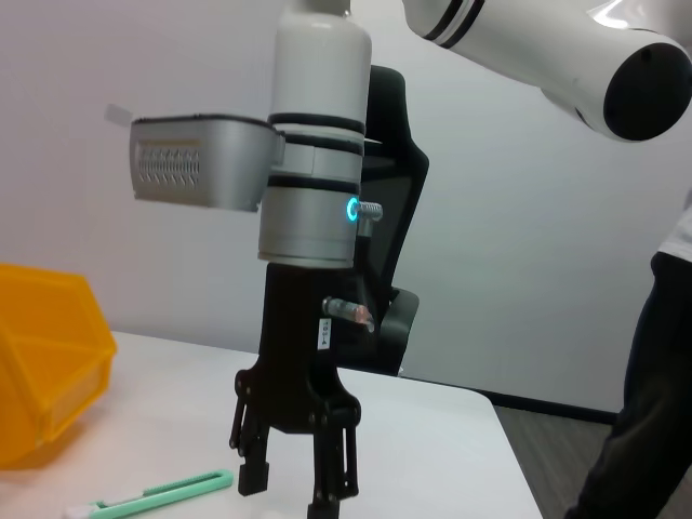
[request] From the camera, how far is the point at (x=131, y=254)? I need it in centimetres. Number only.
[reply] 80.3
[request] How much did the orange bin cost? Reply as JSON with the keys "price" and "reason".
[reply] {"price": null, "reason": "The photo doesn't show what the bin cost."}
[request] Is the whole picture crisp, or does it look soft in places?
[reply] Somewhat soft in places
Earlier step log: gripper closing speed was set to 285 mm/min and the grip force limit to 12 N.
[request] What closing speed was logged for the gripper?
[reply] 285 mm/min
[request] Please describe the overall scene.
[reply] A white and silver robot arm with a black gripper reaches down over a white table, where a green cutter-like tool and an orange bin sit on the left. Behind the table are a black office chair and a plain pale wall. Another white robot arm part is at the upper right, and a person in dark trousers is partly visible at the right edge.
[request] How far off is the art knife at (x=162, y=492) from whoever took this picture? I need it in centimetres. Number only.
[reply] 45.9
